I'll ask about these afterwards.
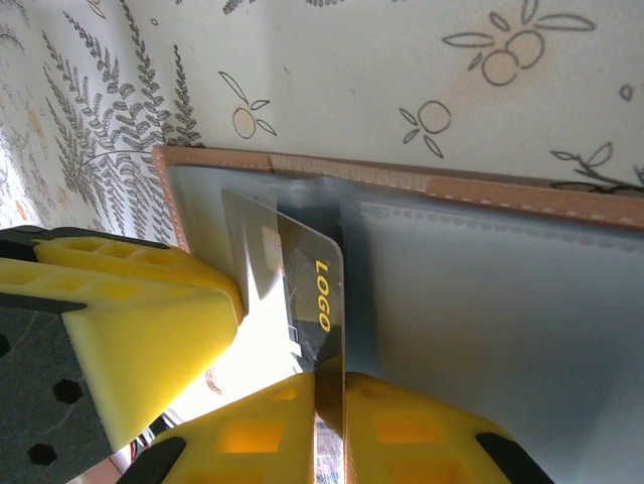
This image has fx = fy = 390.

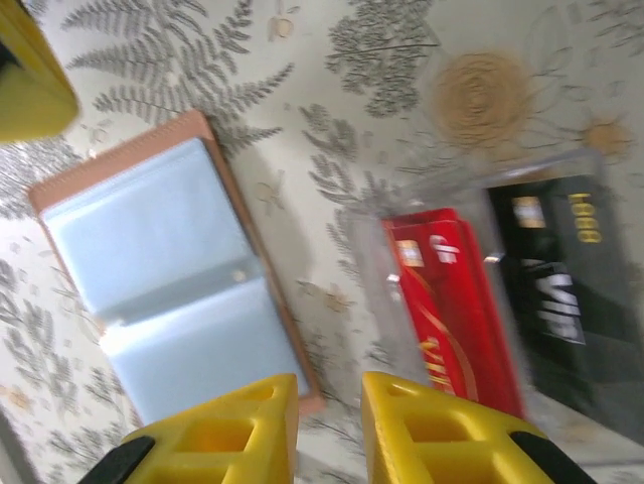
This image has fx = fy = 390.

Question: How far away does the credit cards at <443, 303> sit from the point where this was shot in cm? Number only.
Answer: 14.9

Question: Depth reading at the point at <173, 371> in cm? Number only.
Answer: 20.1

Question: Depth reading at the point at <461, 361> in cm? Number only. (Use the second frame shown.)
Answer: 15.1

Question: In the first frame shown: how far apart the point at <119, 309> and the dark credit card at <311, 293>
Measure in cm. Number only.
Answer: 4.3

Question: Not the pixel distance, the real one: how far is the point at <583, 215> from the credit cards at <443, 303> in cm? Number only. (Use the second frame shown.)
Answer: 5.6

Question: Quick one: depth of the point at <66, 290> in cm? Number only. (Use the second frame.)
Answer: 21.4

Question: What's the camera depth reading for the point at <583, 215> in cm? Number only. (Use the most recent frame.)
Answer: 11.4

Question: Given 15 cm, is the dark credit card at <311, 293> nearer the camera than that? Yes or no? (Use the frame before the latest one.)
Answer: Yes

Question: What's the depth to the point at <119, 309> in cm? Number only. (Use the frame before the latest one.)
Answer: 8.7

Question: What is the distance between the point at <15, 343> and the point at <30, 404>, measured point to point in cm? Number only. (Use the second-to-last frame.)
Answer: 1.5

